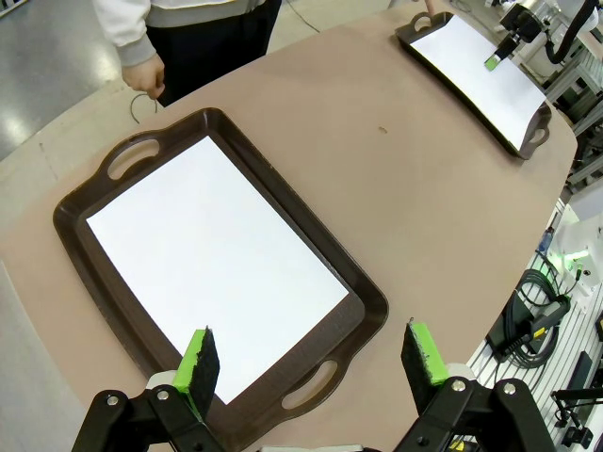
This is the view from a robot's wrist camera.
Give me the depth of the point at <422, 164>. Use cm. 54.2 cm
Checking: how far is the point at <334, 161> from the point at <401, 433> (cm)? 40.8 cm
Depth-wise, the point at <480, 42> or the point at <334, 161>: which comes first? the point at <334, 161>
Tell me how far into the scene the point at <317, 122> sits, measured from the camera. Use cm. 52.4 cm
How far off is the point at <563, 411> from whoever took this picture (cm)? 53.5 cm
